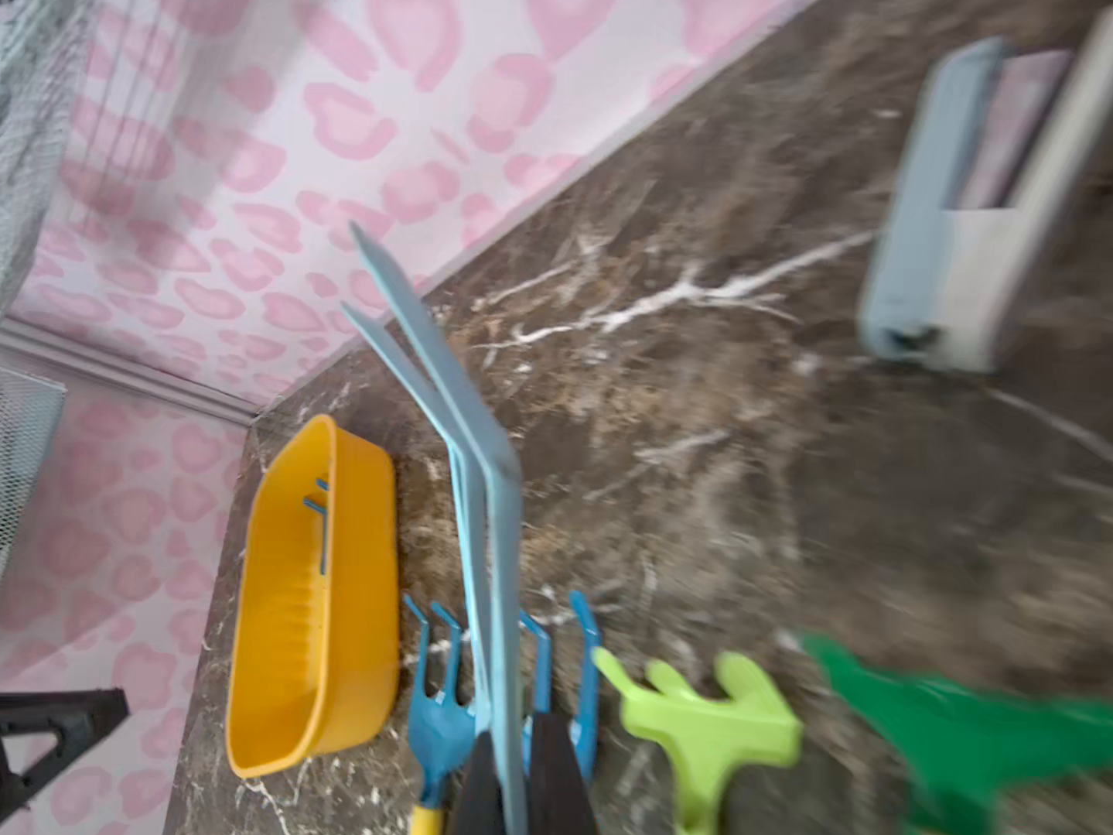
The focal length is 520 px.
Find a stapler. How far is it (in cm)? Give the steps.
Location: (1005, 142)
Edges: (914, 124), (1069, 198)
Apparent size = √((1069 - 914)² + (198 - 124)²) = 172 px
True size ≈ 5.3 cm
Distance = focal length · true size / apparent size = 520 · 5.3 / 172 = 16.0 cm
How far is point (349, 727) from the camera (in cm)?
33.4
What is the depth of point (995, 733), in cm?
15.2
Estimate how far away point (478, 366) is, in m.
0.40
